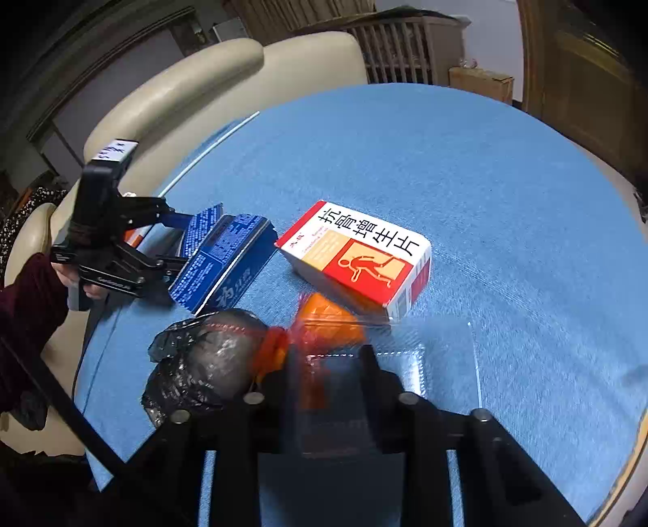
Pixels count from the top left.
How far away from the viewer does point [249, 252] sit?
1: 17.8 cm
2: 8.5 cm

1

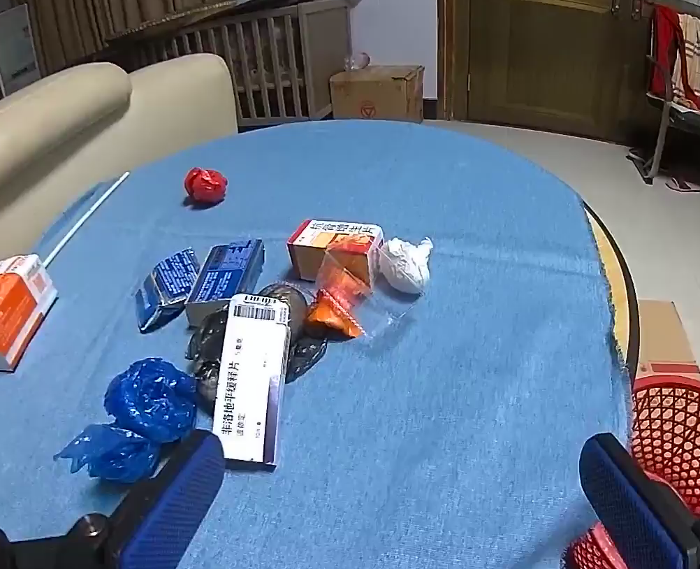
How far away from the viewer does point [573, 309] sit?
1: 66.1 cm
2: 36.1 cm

2

